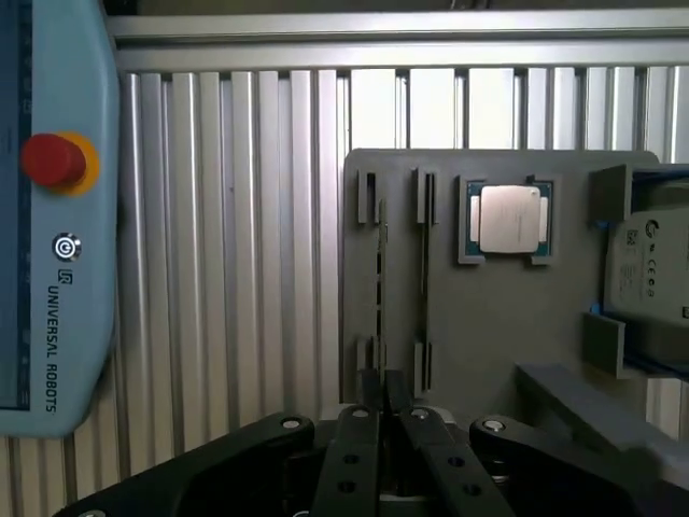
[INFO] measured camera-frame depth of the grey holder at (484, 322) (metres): 0.28
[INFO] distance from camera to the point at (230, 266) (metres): 0.30
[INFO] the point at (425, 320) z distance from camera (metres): 0.28
